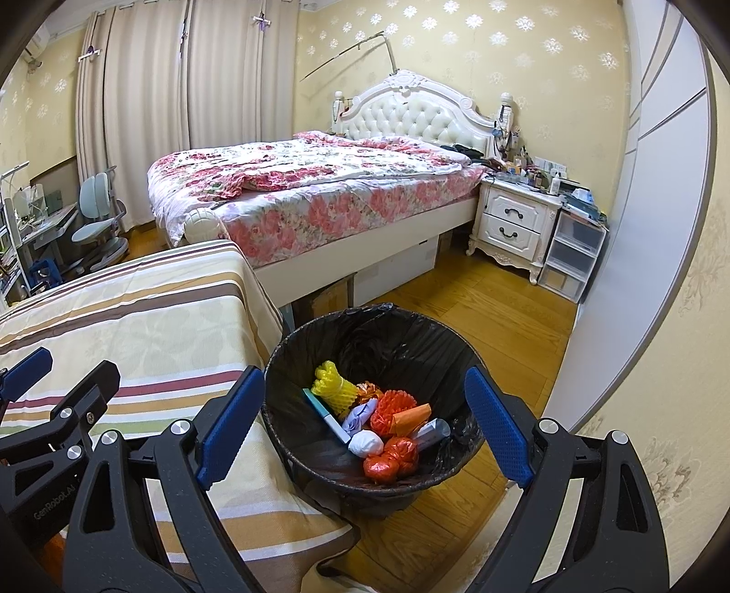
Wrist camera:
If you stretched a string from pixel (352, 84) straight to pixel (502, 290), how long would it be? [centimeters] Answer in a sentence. I get 252.9cm.
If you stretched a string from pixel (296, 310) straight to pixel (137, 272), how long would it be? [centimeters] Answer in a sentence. I get 74.5cm.
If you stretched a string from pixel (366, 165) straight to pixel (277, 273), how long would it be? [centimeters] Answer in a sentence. I get 59.7cm.
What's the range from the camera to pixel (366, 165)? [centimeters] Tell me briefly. Approximately 108.5cm.
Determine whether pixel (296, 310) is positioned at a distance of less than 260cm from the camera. Yep.
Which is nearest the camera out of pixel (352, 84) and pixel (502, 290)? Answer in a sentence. The closer one is pixel (502, 290).
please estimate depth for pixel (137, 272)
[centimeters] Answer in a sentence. It's about 35.1cm away.
